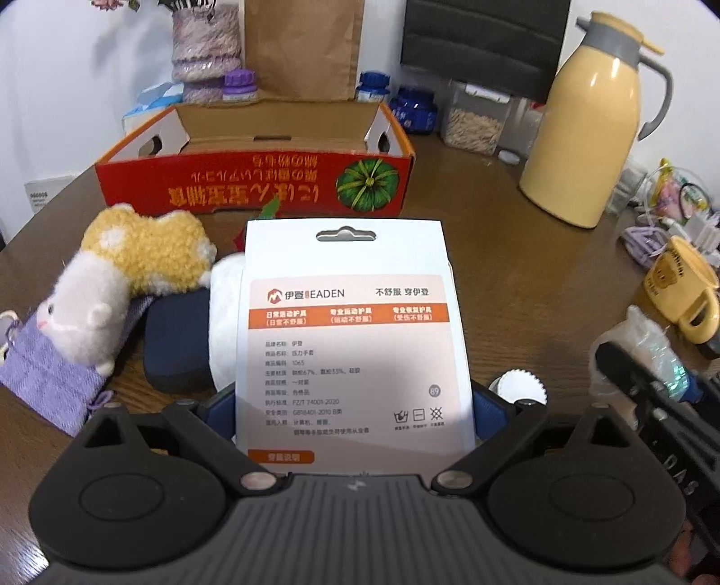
(1) Give me the range from the camera to the plush toy located at (134, 266).
Solution: 179 mm
(2) From where this photo was taken, how far away is the dark pouch located at (179, 341)?
Solution: 177 mm
(3) When you look at this photo, can you tell me which of the two, the white cap located at (522, 386) or the white product box located at (351, 333), is positioned farther away from the camera that took it?
Solution: The white cap
(4) Of the spot at pixel (107, 375) and the spot at pixel (465, 322), which one is farther from the camera?
Solution: The spot at pixel (465, 322)
(5) What is the distance between the camera and the spot at pixel (516, 398)?
Solution: 185 mm
(6) Need depth of the spot at pixel (184, 323) from the camera.
Solution: 186 mm
